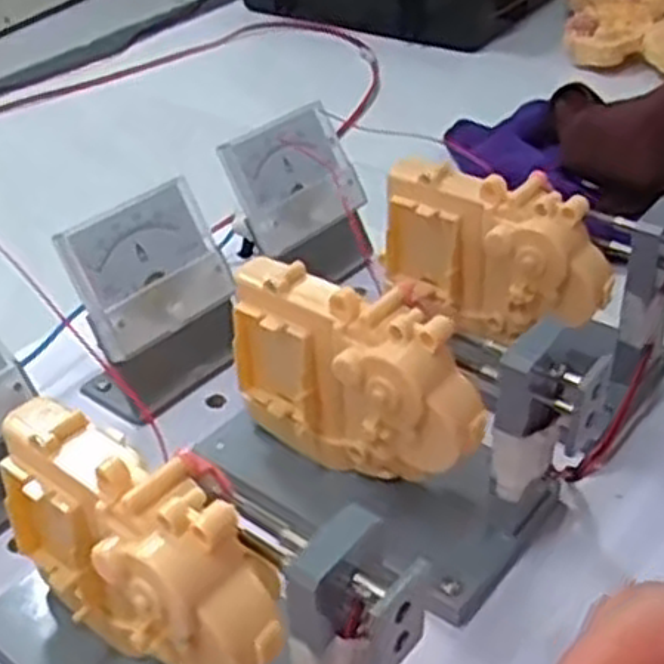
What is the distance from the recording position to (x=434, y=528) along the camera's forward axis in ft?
1.082

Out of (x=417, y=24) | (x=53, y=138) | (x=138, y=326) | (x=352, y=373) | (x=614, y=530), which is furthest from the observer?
(x=417, y=24)

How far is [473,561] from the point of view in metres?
0.324

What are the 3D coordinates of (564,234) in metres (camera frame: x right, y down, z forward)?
(0.087, -0.037, 0.365)

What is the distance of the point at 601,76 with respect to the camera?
86.3 centimetres

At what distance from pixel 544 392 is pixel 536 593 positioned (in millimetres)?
70

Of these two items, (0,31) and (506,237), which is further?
(0,31)

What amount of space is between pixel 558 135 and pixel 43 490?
1.683 feet

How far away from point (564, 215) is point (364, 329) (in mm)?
105

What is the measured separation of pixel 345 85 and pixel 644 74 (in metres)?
0.266

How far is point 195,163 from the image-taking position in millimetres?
767

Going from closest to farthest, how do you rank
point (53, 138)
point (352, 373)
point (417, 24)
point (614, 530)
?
point (352, 373) < point (614, 530) < point (53, 138) < point (417, 24)

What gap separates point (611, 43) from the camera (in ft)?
2.800

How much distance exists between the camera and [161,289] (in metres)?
0.401

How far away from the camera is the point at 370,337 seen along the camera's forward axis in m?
0.311

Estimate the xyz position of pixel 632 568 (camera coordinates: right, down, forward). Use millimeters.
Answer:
(101, 80, 335)

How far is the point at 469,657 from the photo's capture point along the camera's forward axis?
12.09 inches

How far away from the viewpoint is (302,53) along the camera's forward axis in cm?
92.9

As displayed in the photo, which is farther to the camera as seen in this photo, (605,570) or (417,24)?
(417,24)

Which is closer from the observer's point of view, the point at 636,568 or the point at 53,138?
the point at 636,568

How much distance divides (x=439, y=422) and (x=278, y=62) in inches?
26.55

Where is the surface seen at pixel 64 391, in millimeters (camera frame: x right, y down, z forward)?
(-117, 26, 421)

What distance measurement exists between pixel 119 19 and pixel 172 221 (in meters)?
0.807
